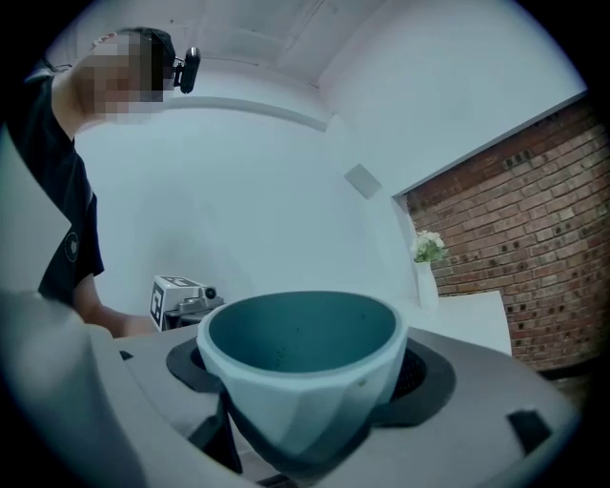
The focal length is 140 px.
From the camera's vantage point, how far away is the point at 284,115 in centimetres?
77.1

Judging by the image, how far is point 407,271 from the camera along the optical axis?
28.27 inches

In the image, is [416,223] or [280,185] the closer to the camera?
[280,185]

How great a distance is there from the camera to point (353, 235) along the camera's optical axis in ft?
2.477

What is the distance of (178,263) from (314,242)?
53.1cm

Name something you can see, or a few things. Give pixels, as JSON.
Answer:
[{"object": "cup", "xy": [299, 371]}]

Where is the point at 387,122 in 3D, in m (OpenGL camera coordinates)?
(0.532, 0.786, -0.686)

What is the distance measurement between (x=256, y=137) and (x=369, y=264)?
0.928 metres

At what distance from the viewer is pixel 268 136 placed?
2.240ft

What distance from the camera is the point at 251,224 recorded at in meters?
0.534

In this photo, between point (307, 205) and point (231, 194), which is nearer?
point (231, 194)

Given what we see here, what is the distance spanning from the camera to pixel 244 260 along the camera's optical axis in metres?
0.492

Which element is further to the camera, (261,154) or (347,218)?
(347,218)

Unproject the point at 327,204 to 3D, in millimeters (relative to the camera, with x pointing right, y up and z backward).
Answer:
(117, 207, -729)

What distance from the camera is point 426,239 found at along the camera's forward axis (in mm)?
509

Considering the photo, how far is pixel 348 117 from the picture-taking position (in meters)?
0.903

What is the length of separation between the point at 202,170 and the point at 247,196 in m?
0.234

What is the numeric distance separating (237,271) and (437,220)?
106.5 centimetres
